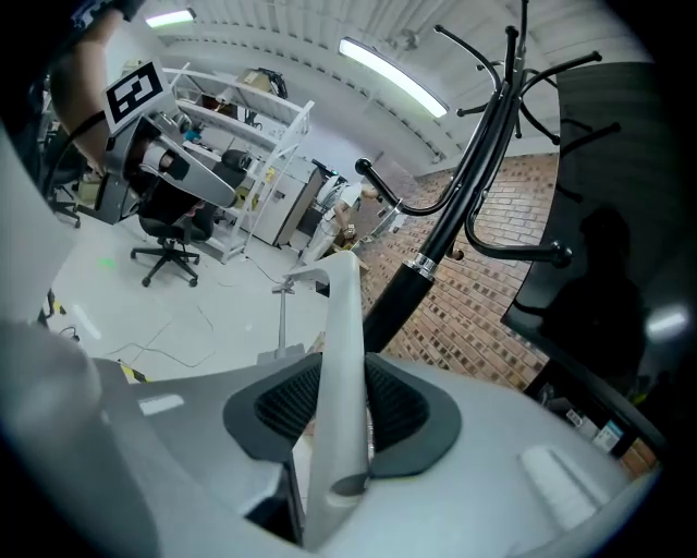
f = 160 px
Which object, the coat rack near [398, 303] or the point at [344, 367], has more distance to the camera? The coat rack near [398, 303] lies farther out.
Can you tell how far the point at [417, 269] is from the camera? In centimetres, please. Maybe 18.0cm.
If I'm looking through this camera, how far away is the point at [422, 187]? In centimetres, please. The point at [422, 187] sits about 200.2cm away.
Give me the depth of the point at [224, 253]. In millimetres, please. 1533mm or so.
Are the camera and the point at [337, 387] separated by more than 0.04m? Yes
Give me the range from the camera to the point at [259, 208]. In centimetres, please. Maybe 186.9cm.
